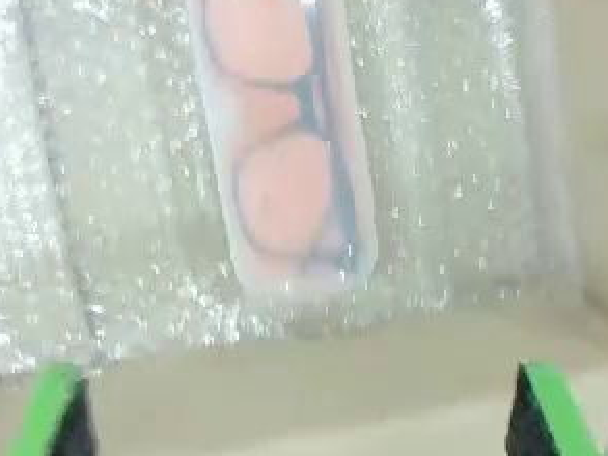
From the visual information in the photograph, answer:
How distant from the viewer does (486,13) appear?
0.984 feet

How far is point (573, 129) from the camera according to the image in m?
0.29

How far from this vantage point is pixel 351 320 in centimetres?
32.2

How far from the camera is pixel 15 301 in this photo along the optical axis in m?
0.33

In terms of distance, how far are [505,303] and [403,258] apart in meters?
0.05

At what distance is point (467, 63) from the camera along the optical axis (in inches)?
12.17

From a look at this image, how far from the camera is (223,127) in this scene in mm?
302

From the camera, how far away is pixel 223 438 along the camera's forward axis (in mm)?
268

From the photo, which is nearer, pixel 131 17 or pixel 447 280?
pixel 131 17

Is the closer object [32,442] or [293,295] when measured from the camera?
[32,442]

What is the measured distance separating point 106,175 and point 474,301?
0.553ft

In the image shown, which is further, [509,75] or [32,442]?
[509,75]

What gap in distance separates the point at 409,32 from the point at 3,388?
9.41 inches

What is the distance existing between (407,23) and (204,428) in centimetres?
18.4

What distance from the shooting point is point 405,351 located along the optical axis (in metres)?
0.30

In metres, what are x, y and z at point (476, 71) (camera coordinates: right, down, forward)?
(0.073, -0.067, 0.309)

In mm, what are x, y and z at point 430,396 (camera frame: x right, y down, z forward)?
(46, 62, 268)

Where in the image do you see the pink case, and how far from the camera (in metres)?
(279, 102), 0.297 metres
